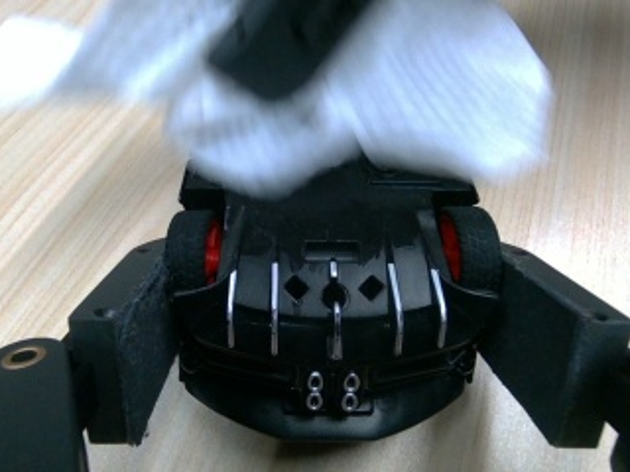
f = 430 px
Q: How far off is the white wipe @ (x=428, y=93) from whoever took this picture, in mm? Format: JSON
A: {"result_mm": 89}
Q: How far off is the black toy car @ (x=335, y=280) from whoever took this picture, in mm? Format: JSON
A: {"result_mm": 71}
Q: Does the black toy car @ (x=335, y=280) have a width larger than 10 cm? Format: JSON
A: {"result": false}
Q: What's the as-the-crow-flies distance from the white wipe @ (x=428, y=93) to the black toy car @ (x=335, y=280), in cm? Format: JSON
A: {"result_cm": 4.7}
